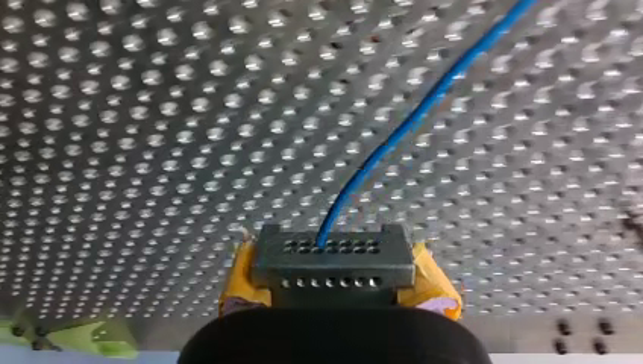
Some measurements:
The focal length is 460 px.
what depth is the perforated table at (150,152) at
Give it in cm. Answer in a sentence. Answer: The camera is separated from the perforated table at (150,152) by 28.9 centimeters.
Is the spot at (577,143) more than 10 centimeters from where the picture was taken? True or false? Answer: True
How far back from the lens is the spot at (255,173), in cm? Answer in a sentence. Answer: The distance from the camera to the spot at (255,173) is 28.8 centimeters.
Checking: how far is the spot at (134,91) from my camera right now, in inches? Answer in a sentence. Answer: The distance from the camera to the spot at (134,91) is 10.1 inches.
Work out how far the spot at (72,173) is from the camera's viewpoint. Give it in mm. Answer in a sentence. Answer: Looking through the camera, the spot at (72,173) is about 309 millimeters away.
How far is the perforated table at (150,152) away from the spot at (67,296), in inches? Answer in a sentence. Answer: A straight line from the perforated table at (150,152) to the spot at (67,296) would be 8.8 inches long.
